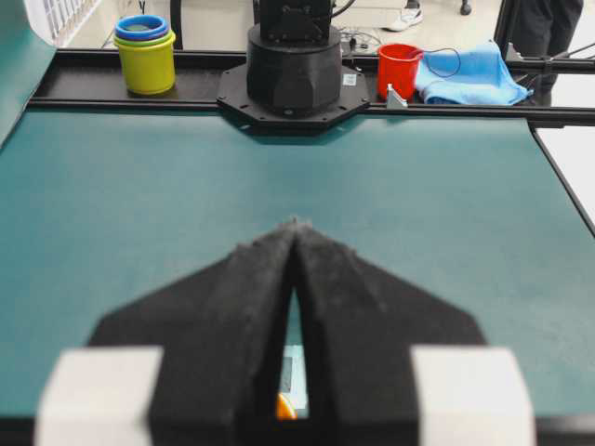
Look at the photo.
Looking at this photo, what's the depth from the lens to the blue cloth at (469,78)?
The blue cloth at (469,78) appears at a camera distance of 88.5 cm.
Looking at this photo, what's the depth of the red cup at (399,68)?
The red cup at (399,68) appears at a camera distance of 80.5 cm.
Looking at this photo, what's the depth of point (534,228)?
Point (534,228) appears at a camera distance of 59.8 cm.
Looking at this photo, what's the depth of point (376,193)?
Point (376,193) appears at a camera distance of 65.5 cm.
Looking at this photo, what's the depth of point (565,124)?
Point (565,124) appears at a camera distance of 79.2 cm.
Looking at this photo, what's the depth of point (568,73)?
Point (568,73) appears at a camera distance of 97.1 cm.
